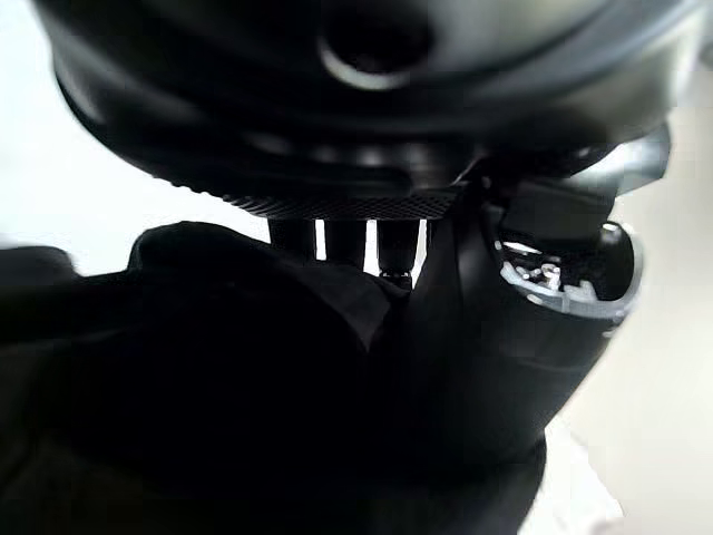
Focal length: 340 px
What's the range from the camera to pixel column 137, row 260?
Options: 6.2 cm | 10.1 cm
10.1 cm
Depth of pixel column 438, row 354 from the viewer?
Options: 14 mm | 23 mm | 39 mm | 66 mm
66 mm
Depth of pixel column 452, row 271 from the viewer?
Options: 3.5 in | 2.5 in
2.5 in
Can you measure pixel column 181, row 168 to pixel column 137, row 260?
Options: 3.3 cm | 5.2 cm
5.2 cm
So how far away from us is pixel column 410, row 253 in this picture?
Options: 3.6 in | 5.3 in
5.3 in
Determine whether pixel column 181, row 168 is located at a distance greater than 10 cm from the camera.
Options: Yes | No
No
